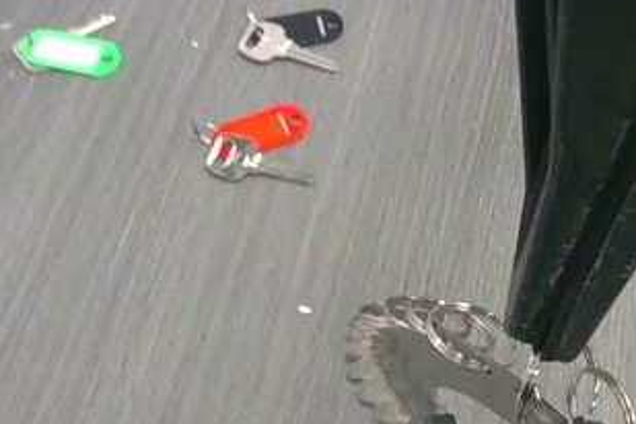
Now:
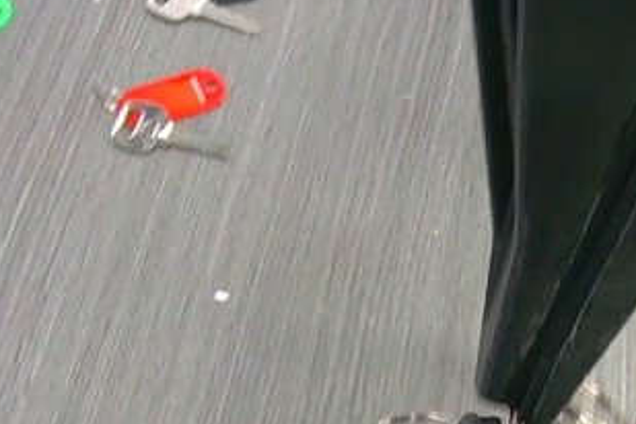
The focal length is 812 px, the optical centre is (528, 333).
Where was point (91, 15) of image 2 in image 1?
[190, 59]
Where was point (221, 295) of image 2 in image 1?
[304, 308]
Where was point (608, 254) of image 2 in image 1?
moved
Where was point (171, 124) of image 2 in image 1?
[260, 154]
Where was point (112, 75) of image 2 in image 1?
[207, 111]
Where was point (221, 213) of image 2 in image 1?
[304, 234]
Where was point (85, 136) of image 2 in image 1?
[184, 167]
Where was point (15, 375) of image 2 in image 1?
[122, 381]
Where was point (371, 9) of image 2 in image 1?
[440, 46]
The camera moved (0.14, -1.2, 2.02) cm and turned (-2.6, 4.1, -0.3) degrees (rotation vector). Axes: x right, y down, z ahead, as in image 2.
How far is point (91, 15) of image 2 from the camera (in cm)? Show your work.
Match in image 1: (190, 59)
Lens distortion: too large to triangulate
Depth by eye: about 38.0 cm
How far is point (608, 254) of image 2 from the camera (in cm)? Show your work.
Match in image 1: it moved, so can't triangulate
Depth by eye: about 11.0 cm
